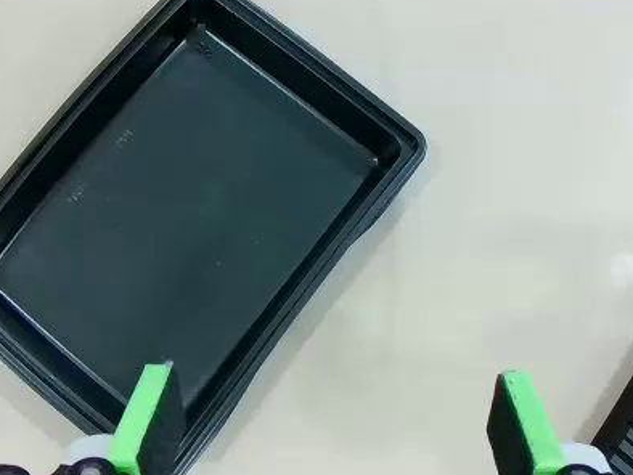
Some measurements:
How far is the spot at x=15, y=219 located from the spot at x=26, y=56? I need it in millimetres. That's roughly 88 millimetres.
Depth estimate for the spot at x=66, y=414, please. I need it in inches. The camera is 8.4 inches from the spot at x=66, y=414.
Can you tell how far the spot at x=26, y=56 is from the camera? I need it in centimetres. Estimated at 25.9 centimetres.
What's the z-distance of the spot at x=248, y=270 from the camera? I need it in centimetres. The depth is 26.1 centimetres.
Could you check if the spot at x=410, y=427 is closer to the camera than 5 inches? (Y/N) N.
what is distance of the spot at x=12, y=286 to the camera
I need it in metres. It's roughly 0.243 metres from the lens.
